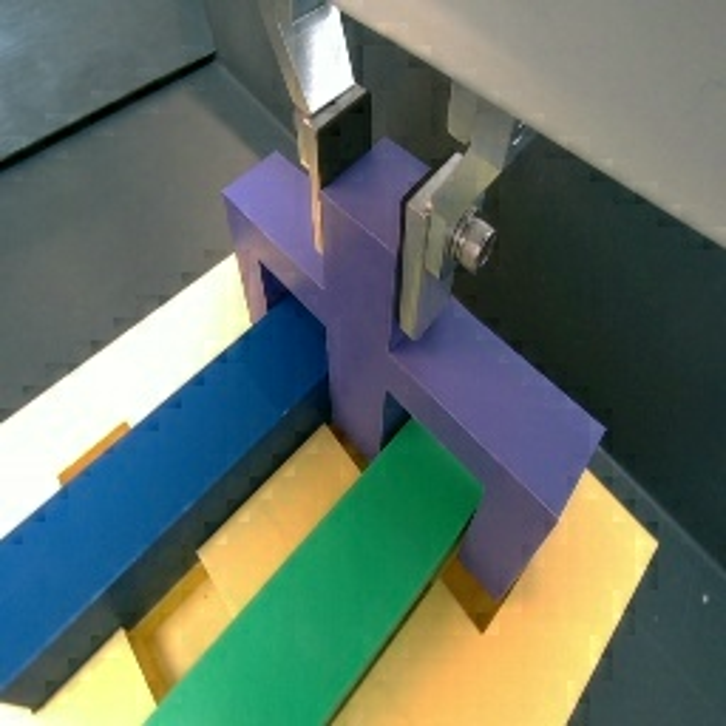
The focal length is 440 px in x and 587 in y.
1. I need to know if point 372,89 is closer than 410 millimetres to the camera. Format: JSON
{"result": true}
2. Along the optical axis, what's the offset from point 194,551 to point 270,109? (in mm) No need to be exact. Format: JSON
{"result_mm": 215}
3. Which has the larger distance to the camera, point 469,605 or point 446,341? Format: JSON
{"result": "point 469,605"}
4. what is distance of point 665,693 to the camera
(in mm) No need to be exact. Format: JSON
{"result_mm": 215}
